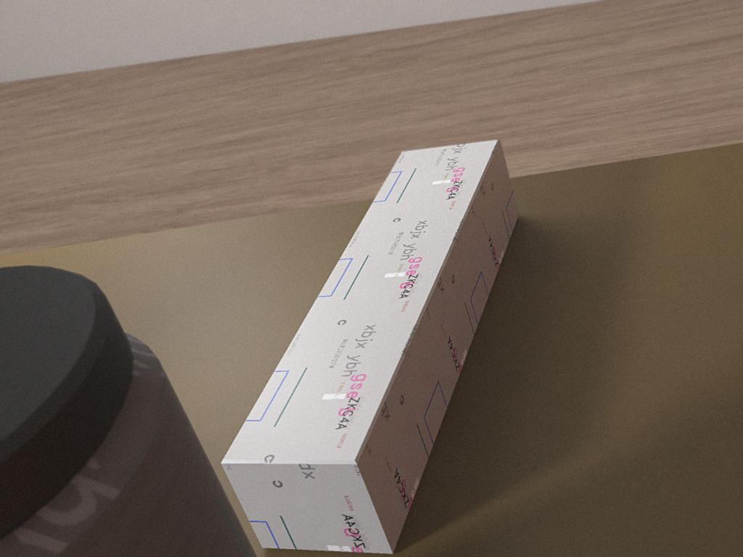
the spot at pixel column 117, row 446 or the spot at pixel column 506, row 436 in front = spot at pixel column 117, row 446
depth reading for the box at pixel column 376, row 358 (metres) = 0.344
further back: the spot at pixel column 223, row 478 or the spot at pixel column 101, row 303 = spot at pixel column 223, row 478
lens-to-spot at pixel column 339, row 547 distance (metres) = 0.329
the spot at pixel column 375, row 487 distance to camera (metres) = 0.315
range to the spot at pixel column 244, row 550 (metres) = 0.222
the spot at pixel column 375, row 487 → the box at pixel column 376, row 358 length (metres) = 0.047
